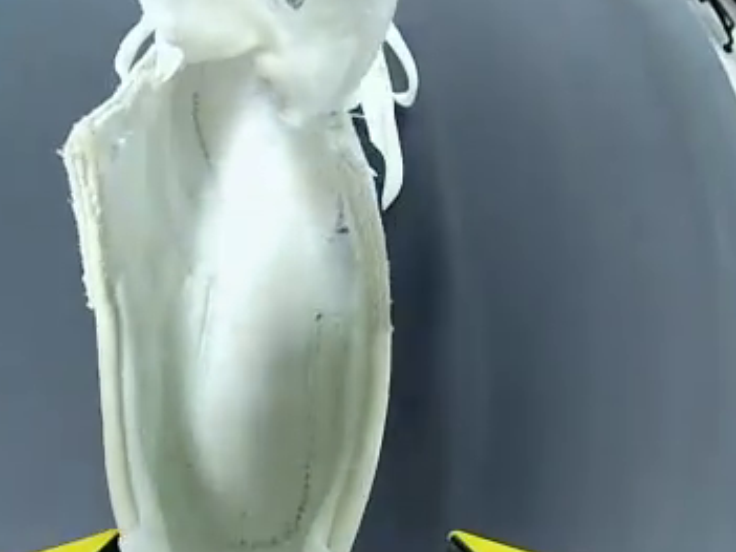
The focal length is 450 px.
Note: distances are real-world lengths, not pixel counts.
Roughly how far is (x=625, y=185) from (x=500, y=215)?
103mm

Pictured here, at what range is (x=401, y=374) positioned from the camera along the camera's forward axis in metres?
0.19

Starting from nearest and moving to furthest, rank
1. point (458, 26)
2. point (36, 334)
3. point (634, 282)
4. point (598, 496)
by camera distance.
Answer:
point (36, 334) < point (598, 496) < point (634, 282) < point (458, 26)

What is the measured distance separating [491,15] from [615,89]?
0.321ft

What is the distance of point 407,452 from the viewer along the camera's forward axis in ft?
0.60

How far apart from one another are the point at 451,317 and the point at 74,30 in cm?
28.3

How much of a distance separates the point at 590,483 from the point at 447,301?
0.12 m

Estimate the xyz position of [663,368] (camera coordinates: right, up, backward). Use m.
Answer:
(0.180, -0.042, -0.219)

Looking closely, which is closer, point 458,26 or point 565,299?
point 565,299

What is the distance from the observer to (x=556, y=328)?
0.686ft

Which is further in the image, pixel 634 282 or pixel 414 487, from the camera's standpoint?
pixel 634 282

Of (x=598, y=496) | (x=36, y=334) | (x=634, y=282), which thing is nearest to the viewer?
(x=36, y=334)

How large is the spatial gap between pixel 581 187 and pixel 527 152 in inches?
1.49

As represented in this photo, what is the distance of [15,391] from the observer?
15.8 centimetres

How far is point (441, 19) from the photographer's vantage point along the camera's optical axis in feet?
0.80

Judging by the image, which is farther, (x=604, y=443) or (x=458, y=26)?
(x=458, y=26)

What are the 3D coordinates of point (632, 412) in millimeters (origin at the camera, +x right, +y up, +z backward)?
(152, -65, -209)

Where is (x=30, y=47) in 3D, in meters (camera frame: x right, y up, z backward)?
(-0.204, 0.169, -0.201)

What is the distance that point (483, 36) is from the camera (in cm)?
24.7

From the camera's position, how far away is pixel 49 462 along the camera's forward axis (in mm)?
153

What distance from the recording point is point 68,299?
0.17 m

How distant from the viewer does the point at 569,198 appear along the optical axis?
228mm
